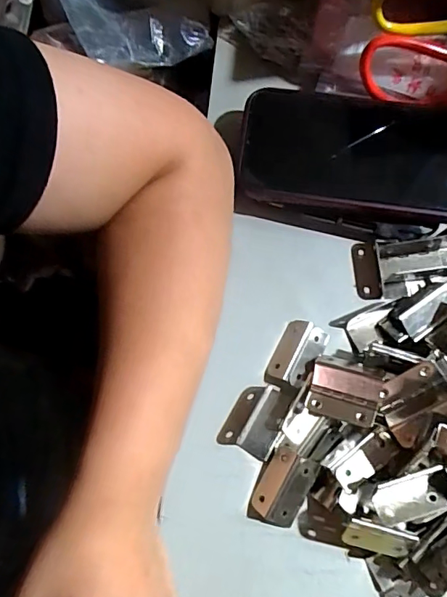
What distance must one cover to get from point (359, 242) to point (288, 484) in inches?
6.51

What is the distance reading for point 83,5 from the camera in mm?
351

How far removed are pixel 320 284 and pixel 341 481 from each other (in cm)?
12.3

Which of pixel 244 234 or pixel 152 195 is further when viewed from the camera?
pixel 244 234

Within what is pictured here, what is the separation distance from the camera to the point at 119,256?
0.26m

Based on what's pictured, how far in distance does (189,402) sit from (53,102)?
0.17 meters

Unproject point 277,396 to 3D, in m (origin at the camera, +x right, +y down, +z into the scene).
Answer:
(0.034, 0.062, 0.307)

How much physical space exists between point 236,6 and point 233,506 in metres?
0.34

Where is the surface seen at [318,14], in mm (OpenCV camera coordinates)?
(67, -200, 346)

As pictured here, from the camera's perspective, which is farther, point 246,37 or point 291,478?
point 246,37

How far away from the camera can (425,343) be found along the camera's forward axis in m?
0.30

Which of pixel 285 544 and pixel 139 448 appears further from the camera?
pixel 285 544

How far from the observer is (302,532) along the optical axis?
0.29 metres

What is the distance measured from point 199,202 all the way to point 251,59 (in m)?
0.17

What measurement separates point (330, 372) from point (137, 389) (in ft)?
0.39

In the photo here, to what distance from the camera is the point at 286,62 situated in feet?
1.19

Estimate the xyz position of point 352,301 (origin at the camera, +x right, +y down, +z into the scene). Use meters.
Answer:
(0.086, 0.002, 0.329)

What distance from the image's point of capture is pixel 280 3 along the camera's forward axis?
34.9 cm

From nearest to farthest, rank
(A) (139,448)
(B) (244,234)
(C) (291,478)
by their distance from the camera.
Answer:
(A) (139,448) < (C) (291,478) < (B) (244,234)

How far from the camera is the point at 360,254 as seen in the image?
1.107 ft

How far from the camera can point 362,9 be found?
0.34 meters

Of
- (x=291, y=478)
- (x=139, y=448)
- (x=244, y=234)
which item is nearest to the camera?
(x=139, y=448)

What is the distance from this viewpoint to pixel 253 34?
14.24 inches
